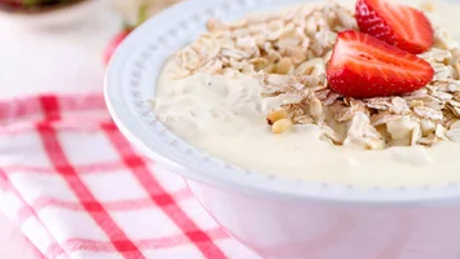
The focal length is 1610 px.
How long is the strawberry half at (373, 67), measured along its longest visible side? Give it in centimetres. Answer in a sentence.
I make the strawberry half at (373, 67) about 3.5 cm.

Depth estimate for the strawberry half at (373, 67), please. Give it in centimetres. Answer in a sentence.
That's 53.8 cm.

